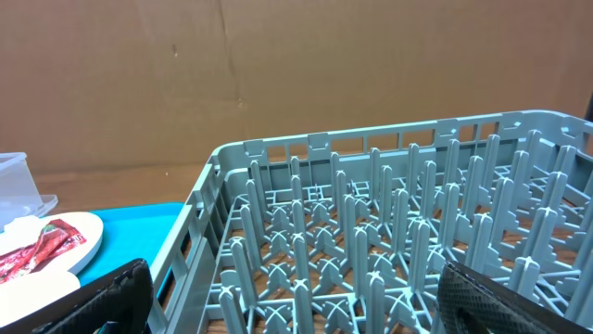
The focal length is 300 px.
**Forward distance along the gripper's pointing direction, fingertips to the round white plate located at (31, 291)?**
Around 14.9 centimetres forward.

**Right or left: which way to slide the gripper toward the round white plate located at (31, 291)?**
Easy: left.

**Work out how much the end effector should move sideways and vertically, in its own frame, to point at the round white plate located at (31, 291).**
Move 26.8 centimetres left and 17.2 centimetres down.

